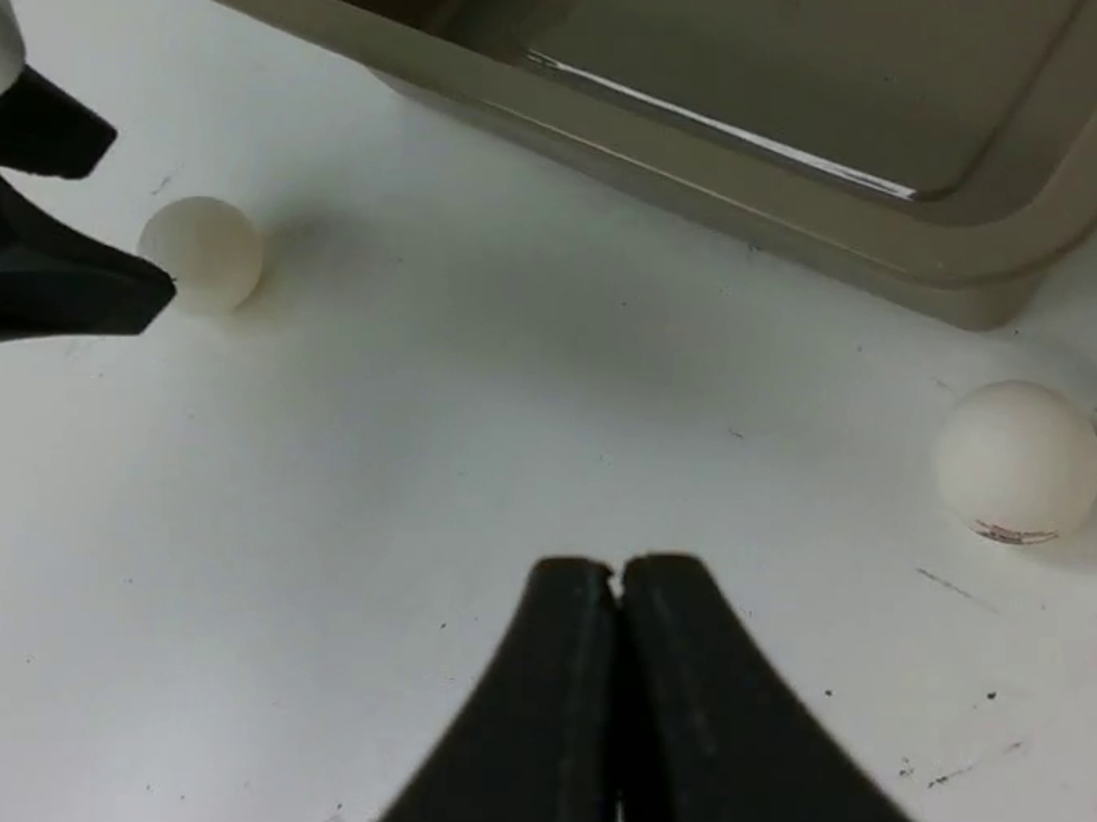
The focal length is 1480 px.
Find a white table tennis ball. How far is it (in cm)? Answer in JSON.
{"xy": [1017, 448], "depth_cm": 35.6}
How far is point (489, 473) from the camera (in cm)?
44.3
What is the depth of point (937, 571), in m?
0.386
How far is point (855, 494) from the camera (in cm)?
40.4
